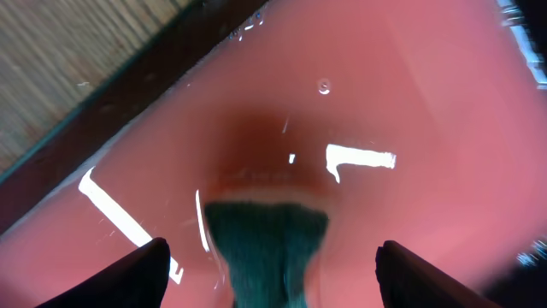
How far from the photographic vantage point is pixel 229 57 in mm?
110

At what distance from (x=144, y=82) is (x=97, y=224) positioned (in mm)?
73

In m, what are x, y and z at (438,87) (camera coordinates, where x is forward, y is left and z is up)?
(0.119, -0.070, 0.029)

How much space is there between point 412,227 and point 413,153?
0.04m

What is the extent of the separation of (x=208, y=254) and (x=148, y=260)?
55mm

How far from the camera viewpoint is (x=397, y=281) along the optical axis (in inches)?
3.22

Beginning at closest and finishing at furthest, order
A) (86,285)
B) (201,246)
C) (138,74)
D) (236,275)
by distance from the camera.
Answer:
(86,285)
(138,74)
(236,275)
(201,246)

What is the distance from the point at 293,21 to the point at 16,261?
0.525 feet

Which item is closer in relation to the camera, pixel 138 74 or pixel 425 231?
pixel 138 74

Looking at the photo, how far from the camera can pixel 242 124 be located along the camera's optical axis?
0.12 meters

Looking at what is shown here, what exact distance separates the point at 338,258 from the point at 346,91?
8.1cm

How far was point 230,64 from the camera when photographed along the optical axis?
11.1 cm

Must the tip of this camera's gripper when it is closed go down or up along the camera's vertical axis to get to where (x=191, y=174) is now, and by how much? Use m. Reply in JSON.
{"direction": "up", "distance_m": 0.025}

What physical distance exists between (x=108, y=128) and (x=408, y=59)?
4.81 inches

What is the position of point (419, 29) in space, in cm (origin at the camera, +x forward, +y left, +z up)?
(11.2, -5.9, 5.1)

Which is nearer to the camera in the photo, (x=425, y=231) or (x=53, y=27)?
(x=53, y=27)

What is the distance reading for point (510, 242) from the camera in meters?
0.14

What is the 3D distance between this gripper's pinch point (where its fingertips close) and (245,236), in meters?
0.01

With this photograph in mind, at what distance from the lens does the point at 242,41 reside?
109mm

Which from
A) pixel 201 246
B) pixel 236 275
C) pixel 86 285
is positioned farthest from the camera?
pixel 201 246

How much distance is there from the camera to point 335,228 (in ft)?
0.43

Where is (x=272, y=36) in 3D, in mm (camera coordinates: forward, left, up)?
(110, 1, 47)

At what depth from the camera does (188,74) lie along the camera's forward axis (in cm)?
11.1

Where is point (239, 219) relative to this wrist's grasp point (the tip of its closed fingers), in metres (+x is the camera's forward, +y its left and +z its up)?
(0.009, 0.012, 0.010)

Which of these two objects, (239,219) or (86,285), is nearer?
(86,285)

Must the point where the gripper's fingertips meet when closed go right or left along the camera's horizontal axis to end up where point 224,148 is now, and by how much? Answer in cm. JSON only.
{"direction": "left", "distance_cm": 2.1}

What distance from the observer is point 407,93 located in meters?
0.12
